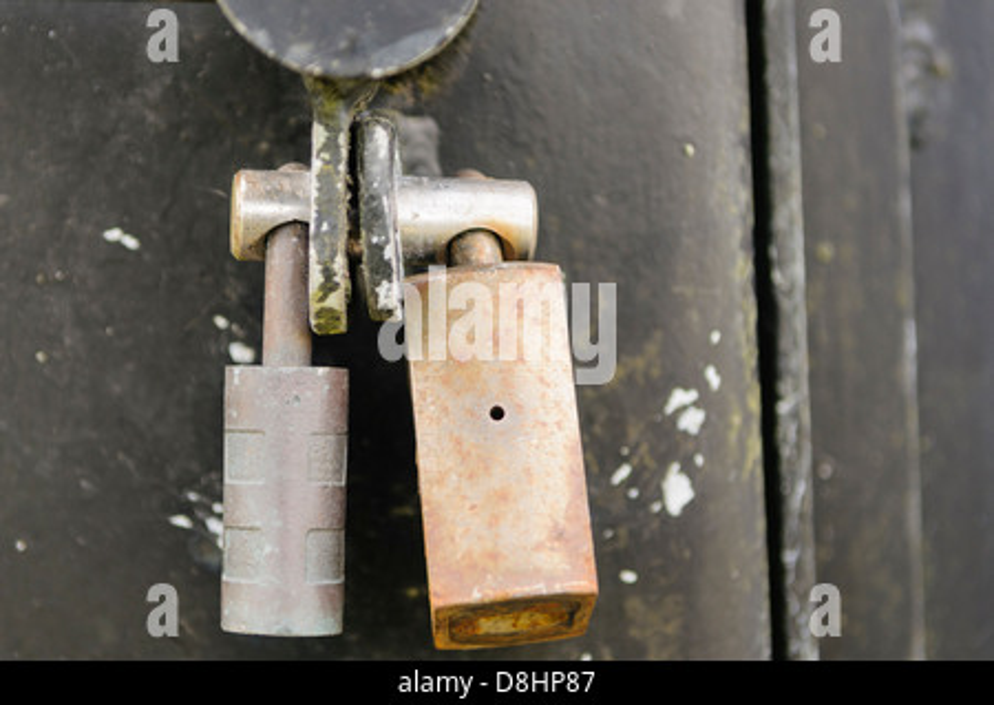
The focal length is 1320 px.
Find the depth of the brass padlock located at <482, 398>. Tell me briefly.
24.8 cm or so.
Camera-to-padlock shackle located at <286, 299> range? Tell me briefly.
The padlock shackle located at <286, 299> sits about 25.4 cm away.
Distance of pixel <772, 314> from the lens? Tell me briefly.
Its depth is about 31.8 cm.
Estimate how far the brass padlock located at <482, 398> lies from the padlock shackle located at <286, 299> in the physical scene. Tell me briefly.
Roughly 4.3 cm in a straight line.
